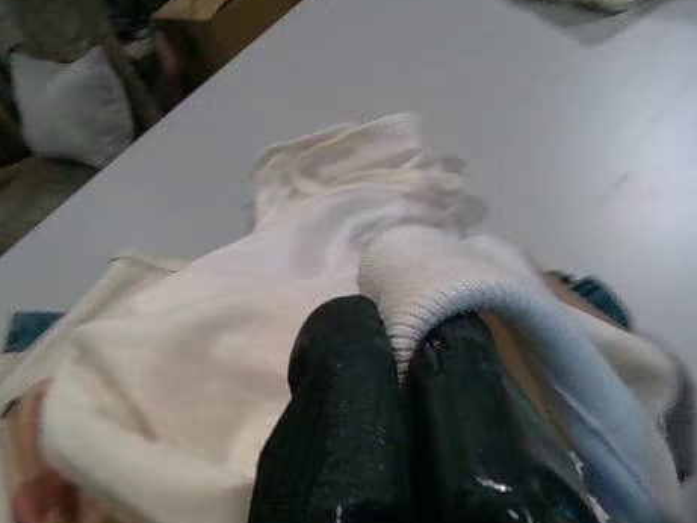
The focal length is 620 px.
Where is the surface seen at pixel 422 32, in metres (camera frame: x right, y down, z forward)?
(0.068, -0.212, 0.575)

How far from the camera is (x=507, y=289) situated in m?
0.084

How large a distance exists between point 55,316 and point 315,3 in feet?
1.597

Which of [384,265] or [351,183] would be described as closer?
[384,265]

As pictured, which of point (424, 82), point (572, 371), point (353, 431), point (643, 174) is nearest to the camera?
point (353, 431)

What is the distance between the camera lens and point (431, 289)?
81mm

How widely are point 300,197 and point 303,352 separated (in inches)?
14.46

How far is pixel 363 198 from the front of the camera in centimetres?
36.7

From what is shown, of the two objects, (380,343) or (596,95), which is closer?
(380,343)

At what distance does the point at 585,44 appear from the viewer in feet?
1.524

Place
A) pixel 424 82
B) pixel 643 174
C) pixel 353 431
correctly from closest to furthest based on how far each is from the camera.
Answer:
pixel 353 431, pixel 643 174, pixel 424 82

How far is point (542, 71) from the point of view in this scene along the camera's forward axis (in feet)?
1.520

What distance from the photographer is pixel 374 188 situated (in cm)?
37.7

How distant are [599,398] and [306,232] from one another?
0.837 feet

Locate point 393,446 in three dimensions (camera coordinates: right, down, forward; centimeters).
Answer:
(0.5, 1.9, 6.2)

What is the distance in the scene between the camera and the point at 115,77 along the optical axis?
119.9 cm

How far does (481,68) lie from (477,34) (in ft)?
0.196

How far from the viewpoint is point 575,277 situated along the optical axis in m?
0.326

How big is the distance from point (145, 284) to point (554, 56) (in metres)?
0.346

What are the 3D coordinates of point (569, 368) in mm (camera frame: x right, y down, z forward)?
(33, 16, 92)

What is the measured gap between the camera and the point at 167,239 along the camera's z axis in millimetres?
501

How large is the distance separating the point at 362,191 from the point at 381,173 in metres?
0.038
